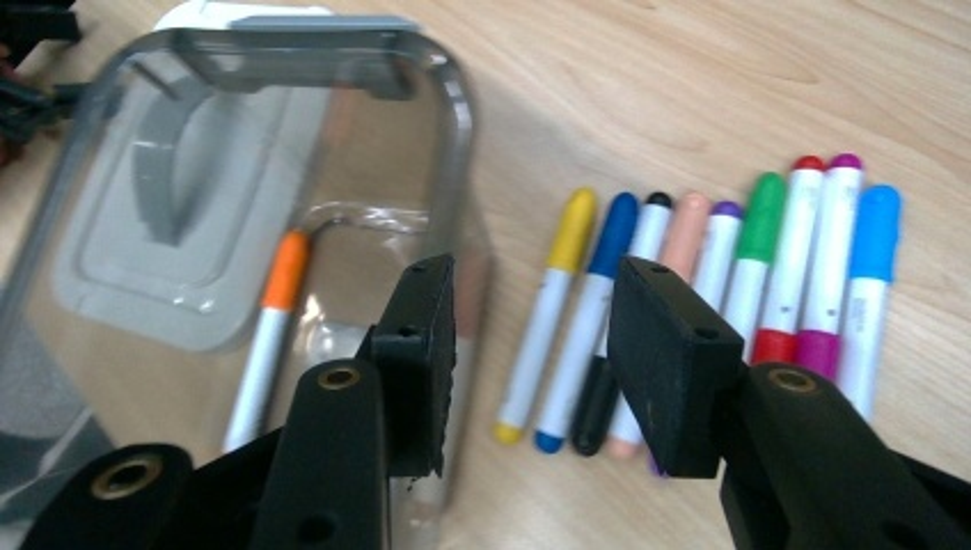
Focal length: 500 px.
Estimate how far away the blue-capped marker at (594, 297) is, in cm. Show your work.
Actual size ≈ 13.5 cm
Opposite edges: (545, 452), (629, 192)
Size in pixels = √((629 − 545)² + (452 − 192)²) = 273 px
Distance from the camera = focal length × actual size / size in pixels = 500 × 13.5 / 273 = 24.7 cm
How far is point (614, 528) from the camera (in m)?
0.23
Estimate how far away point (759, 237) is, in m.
0.23
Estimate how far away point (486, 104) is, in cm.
30.3
